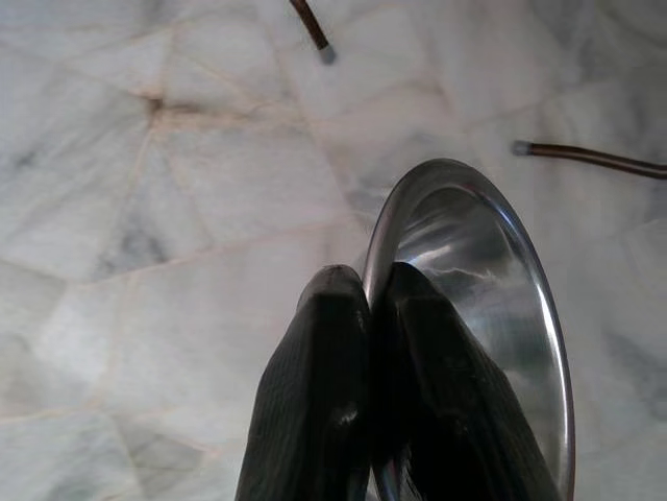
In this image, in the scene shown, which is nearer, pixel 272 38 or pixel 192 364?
pixel 192 364

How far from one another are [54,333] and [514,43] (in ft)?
3.20

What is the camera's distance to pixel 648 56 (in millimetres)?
865

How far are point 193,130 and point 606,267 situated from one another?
31.89 inches

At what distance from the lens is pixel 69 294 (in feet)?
2.14

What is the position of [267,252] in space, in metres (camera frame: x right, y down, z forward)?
(-0.114, 0.004, 0.701)

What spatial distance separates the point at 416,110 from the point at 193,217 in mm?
458

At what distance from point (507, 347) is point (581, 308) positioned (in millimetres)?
743

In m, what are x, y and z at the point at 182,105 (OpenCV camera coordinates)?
(-0.266, -0.251, 0.732)

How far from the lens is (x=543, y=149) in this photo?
76.4 cm

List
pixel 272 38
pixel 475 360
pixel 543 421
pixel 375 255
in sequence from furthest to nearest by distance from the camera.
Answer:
1. pixel 272 38
2. pixel 543 421
3. pixel 375 255
4. pixel 475 360

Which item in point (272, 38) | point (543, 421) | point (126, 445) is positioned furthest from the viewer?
point (272, 38)

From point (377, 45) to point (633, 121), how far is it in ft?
1.76

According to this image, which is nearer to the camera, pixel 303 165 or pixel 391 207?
pixel 391 207

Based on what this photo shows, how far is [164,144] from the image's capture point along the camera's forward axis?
711mm

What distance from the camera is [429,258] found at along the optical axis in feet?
0.53

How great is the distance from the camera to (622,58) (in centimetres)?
85.8

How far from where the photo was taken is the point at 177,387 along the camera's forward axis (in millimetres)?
651

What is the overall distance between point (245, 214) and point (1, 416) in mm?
464

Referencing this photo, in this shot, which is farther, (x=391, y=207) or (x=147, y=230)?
(x=147, y=230)

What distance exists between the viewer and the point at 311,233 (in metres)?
0.72

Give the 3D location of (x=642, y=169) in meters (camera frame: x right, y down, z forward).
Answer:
(0.508, -0.133, 0.691)

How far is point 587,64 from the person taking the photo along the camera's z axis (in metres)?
0.85
